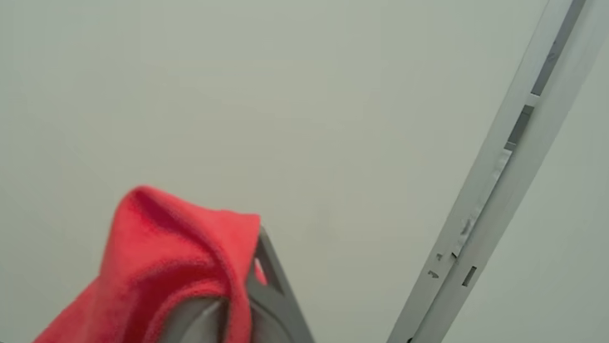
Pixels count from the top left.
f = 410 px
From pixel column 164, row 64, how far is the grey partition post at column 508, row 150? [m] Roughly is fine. approx. 0.51m
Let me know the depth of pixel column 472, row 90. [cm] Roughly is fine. approx. 62cm
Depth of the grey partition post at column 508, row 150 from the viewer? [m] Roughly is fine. approx. 0.65m
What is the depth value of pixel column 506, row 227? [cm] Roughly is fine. approx. 67cm
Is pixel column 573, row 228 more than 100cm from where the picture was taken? no
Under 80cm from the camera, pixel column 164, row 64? yes
